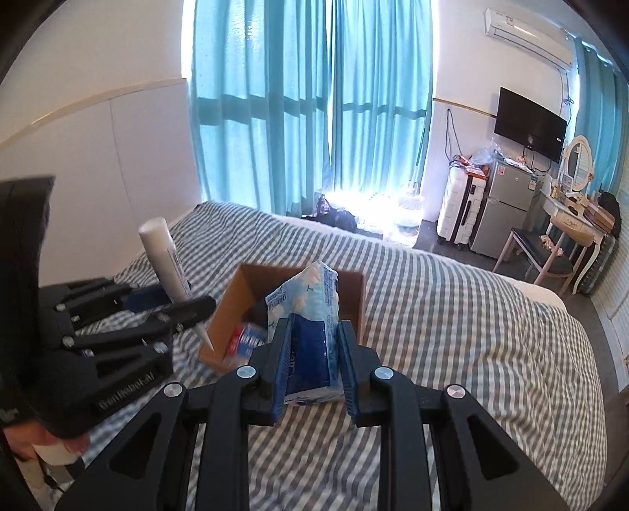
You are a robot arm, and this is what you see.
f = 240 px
(1) Camera distance of the checked bed at (x=452, y=314)?
Solution: about 14.7 inches
(2) Roughly how far is the spot at (x=383, y=149) from the spot at (x=247, y=115) in the actual scene?
Solution: about 57.2 inches
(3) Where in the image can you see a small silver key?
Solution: This image doesn't seem to have a small silver key in it.
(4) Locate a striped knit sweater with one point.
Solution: The camera can't see the striped knit sweater from here.
(5) What's the distance to the tissue pack from the camera position?
Solution: about 4.6 inches
